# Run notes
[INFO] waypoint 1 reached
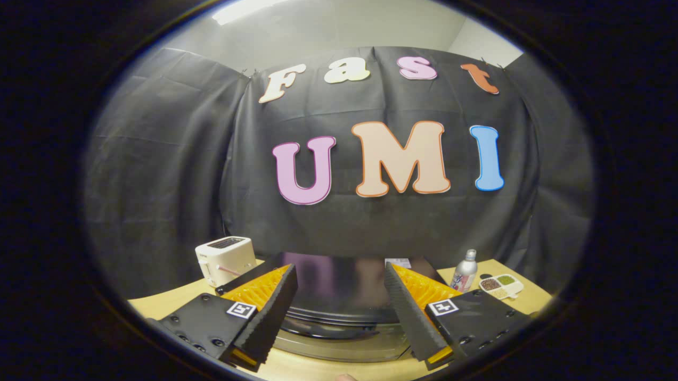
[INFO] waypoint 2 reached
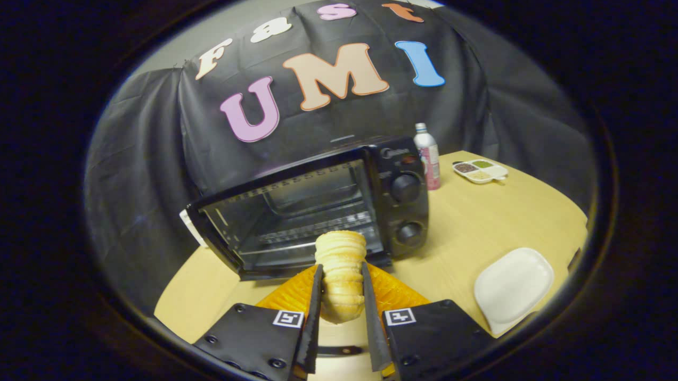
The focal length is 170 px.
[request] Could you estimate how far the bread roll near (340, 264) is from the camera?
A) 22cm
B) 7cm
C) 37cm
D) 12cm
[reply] D) 12cm
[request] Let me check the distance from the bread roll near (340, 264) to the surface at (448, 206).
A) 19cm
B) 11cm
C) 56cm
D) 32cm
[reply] D) 32cm
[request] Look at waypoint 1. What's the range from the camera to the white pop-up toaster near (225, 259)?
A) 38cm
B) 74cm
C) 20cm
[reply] A) 38cm
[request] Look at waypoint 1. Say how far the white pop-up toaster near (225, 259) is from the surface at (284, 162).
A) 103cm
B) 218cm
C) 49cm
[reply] C) 49cm
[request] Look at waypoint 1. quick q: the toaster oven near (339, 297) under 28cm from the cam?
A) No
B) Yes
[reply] B) Yes
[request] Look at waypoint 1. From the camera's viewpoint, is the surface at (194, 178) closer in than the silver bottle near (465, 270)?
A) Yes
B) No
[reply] B) No
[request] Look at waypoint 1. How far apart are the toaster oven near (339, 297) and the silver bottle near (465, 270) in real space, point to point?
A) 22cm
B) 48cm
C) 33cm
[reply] C) 33cm
